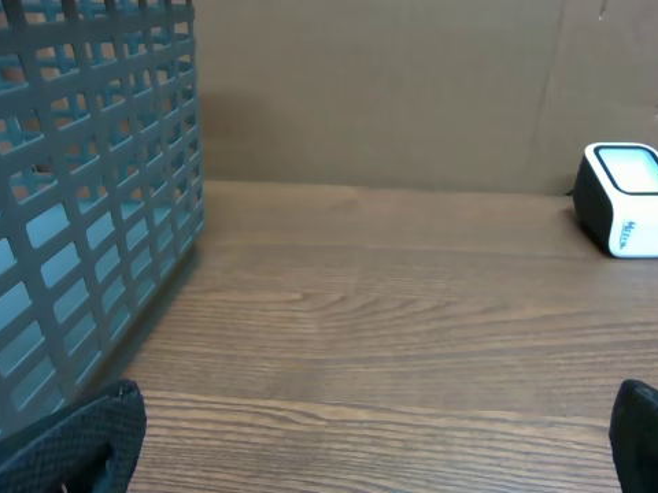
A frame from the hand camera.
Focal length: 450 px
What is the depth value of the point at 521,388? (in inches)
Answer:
11.9
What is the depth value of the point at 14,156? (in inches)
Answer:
7.7
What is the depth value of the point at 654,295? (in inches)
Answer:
15.2
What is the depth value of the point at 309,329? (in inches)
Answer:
14.4
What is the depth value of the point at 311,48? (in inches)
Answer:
21.8
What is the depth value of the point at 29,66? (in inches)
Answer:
7.8
